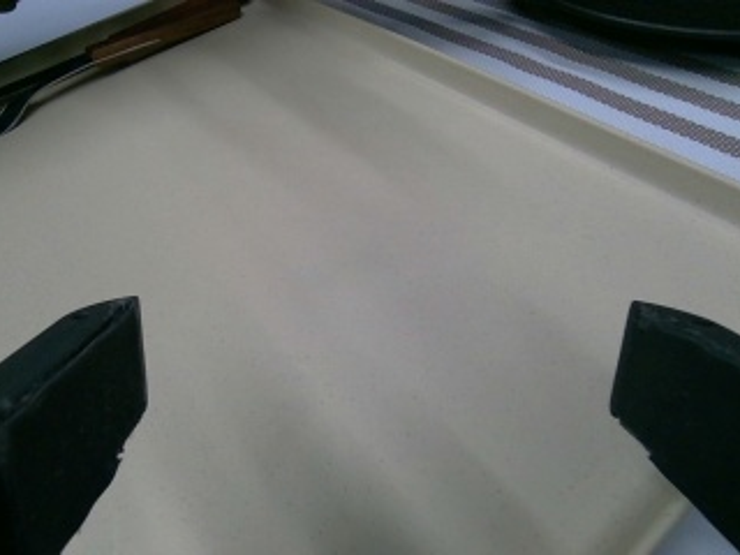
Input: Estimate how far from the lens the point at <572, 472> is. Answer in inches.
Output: 5.2
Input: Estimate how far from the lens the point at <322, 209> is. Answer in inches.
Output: 7.8
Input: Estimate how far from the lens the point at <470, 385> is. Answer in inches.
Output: 5.9
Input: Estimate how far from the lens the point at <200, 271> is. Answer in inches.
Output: 7.3
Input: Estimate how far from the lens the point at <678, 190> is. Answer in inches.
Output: 7.3
